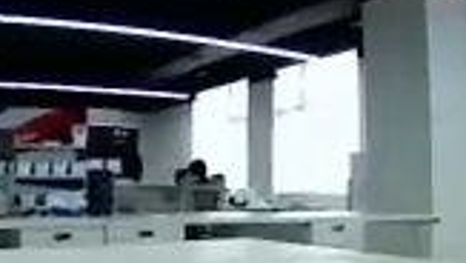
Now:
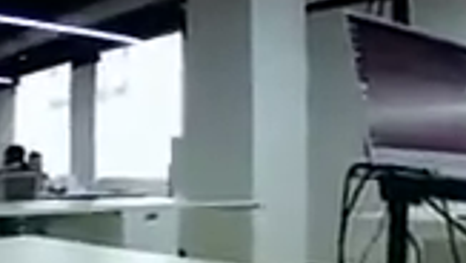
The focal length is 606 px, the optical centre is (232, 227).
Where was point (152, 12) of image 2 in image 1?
[328, 30]
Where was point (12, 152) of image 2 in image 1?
[194, 166]
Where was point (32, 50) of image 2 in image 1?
[210, 66]
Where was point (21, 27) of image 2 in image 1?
[198, 44]
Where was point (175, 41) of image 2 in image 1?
[351, 58]
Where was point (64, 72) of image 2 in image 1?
[241, 89]
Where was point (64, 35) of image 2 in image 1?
[241, 52]
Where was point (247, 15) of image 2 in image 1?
[422, 33]
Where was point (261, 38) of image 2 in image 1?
[437, 55]
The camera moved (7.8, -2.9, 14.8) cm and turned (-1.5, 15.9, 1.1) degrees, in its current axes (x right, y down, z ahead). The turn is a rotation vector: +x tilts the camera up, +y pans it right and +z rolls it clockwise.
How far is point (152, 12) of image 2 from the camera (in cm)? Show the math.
In image 1: (328, 30)
Lens distortion: too large to triangulate
Depth ≈ 542.2 cm
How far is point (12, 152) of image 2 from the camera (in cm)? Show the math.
In image 1: (194, 166)
Lens distortion: too large to triangulate
Depth ≈ 501.3 cm
